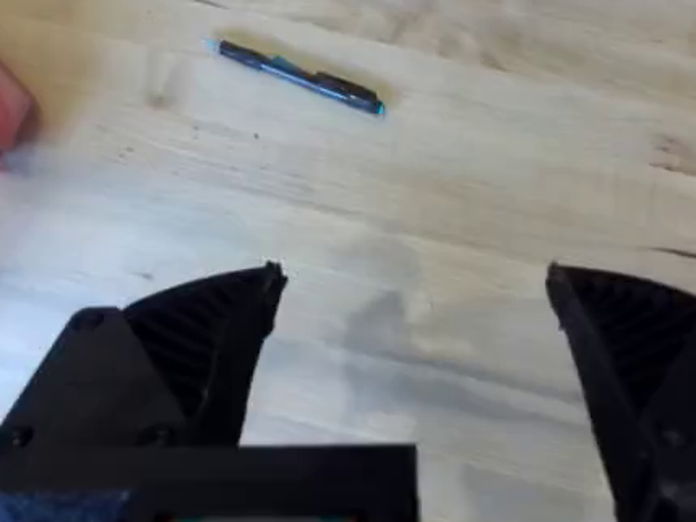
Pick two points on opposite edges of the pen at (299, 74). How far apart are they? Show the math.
Physical size ≈ 13.1 cm
Edge pixels: (218, 43), (383, 107)
Size in pixels = √((383 - 218)² + (107 - 43)²) = 177 px
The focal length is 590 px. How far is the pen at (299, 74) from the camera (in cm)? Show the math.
Distance = focal length × physical size / size in pixels = 590 × 13.1 / 177 = 43.7 cm
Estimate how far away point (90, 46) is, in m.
0.446
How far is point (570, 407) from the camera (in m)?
0.418
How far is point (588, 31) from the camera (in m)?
0.452
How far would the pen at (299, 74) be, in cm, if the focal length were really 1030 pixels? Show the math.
Distance = focal length × physical size / size in pixels = 1030 × 13.1 / 177 = 76.2 cm
